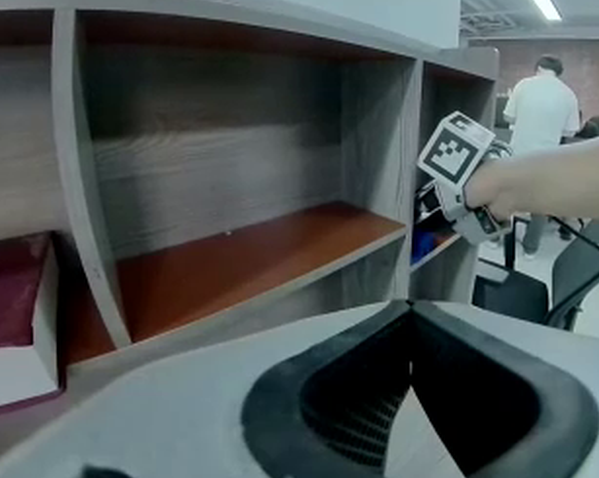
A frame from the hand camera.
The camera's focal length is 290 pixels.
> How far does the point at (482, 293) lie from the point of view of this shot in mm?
About 794 millimetres
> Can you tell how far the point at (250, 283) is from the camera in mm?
About 283 millimetres
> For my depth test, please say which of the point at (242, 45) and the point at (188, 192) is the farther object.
The point at (188, 192)
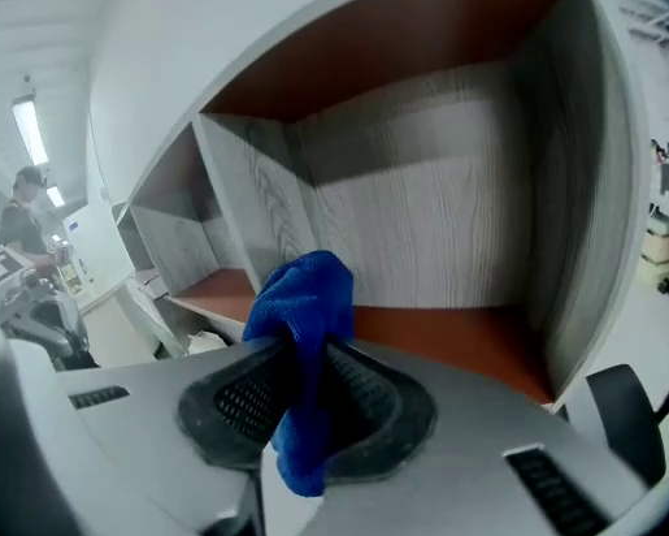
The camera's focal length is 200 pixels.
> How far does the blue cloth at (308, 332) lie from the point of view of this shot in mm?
About 103 millimetres
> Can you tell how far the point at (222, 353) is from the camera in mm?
About 72 millimetres
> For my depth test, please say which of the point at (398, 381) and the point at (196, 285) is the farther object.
The point at (196, 285)
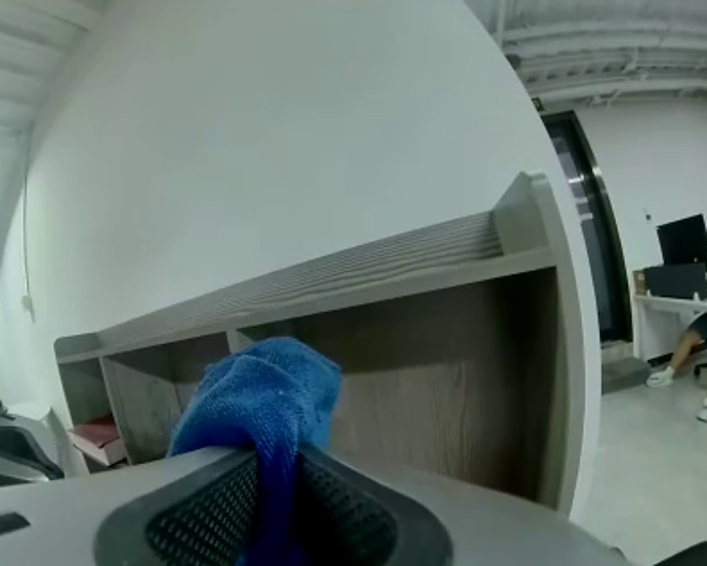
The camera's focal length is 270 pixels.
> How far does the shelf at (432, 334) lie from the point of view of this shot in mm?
About 307 millimetres
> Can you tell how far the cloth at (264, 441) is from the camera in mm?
About 87 millimetres
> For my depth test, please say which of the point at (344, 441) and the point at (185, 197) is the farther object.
The point at (185, 197)
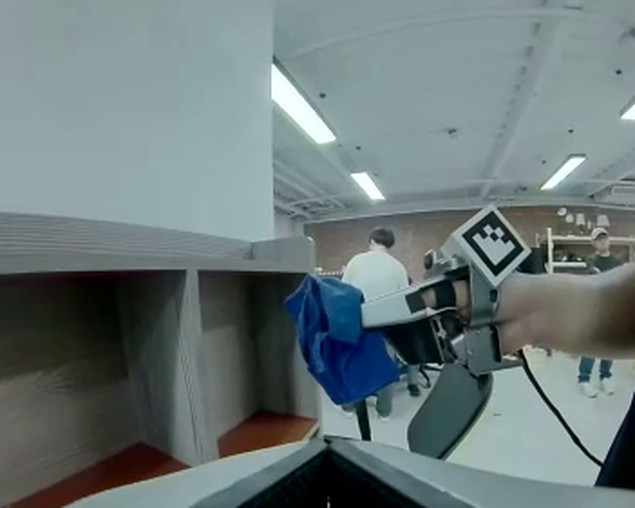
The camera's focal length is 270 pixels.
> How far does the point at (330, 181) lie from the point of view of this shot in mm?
About 4402 millimetres
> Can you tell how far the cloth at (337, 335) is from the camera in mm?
About 219 millimetres
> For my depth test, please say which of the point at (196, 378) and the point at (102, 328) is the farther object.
The point at (102, 328)
